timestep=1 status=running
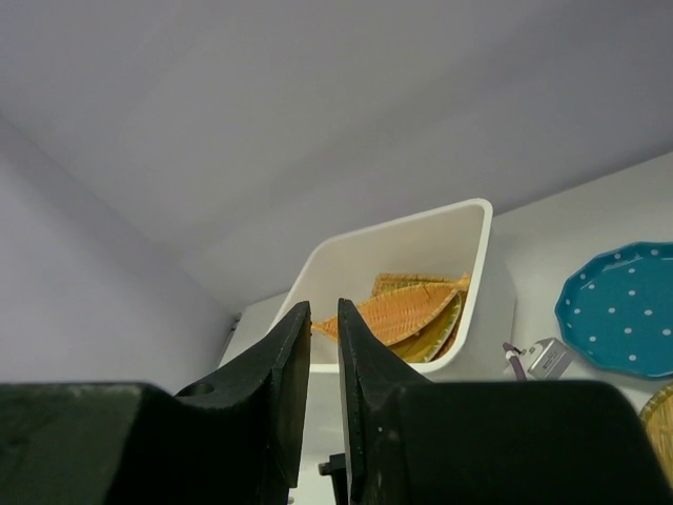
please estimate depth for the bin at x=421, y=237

Around 65 centimetres

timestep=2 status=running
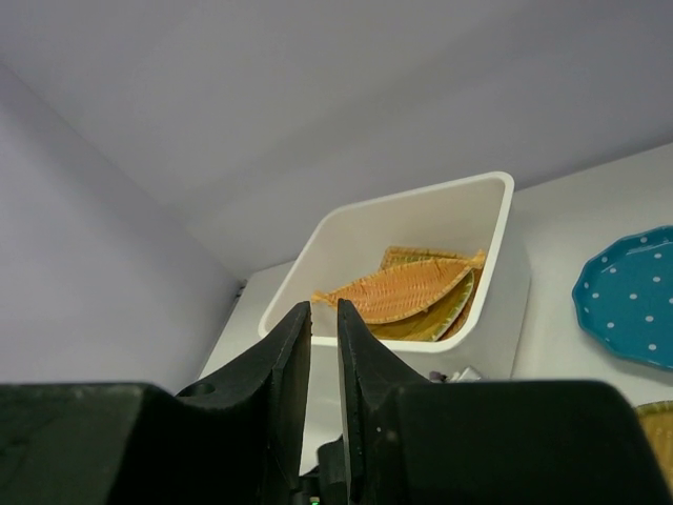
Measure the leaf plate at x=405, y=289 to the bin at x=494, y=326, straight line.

Around 18 centimetres

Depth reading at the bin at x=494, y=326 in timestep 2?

Around 45 centimetres

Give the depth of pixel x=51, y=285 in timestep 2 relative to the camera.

Around 82 centimetres

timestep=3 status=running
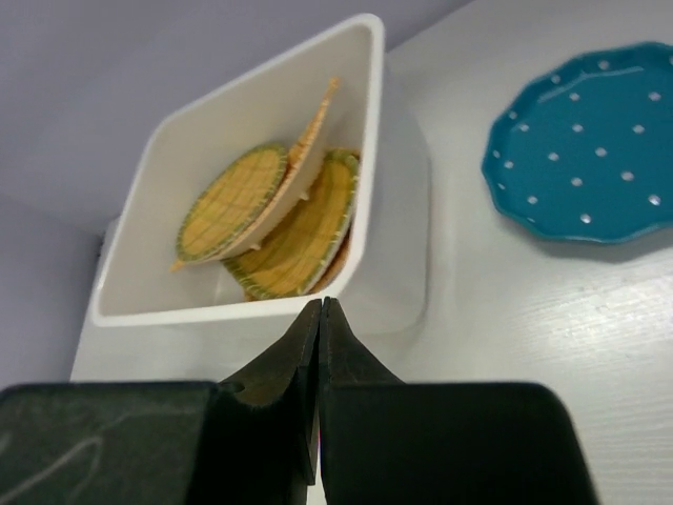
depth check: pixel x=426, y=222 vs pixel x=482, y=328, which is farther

Pixel x=426, y=222

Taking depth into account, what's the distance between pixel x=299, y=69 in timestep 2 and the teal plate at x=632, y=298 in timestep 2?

Around 60 centimetres

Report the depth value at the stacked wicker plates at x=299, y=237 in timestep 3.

Around 45 centimetres

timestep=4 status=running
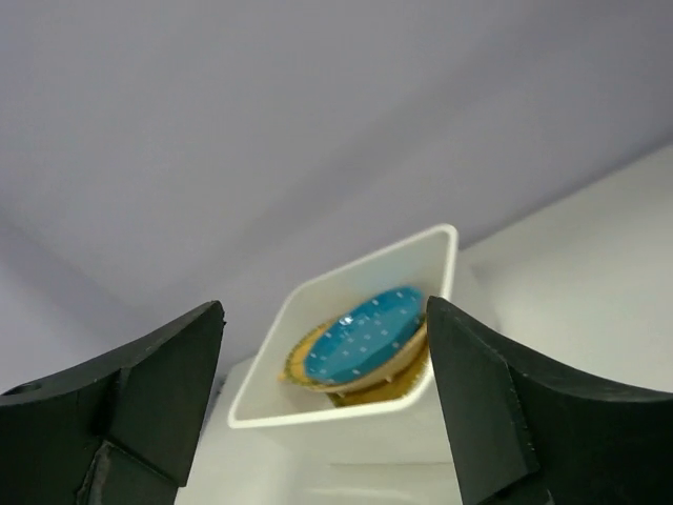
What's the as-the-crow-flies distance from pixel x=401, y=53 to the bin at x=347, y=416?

Around 51 centimetres

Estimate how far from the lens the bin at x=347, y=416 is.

Around 41 centimetres

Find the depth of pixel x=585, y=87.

Around 60 centimetres

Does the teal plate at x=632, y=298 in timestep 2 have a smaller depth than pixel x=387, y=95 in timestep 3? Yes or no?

No

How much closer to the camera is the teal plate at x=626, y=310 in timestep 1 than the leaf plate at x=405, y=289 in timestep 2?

12 centimetres

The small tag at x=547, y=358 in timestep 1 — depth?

Around 36 centimetres

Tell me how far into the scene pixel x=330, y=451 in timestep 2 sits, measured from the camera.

Around 33 centimetres

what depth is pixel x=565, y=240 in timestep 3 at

Around 34 centimetres

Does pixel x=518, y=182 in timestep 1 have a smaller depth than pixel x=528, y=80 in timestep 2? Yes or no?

No

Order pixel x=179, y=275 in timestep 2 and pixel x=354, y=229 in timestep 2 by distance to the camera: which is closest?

Pixel x=354, y=229 in timestep 2

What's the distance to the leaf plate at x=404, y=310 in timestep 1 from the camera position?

Around 63 centimetres

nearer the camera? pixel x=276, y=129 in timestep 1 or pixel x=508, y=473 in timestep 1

Pixel x=508, y=473 in timestep 1

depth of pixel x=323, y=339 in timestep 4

Around 63 centimetres

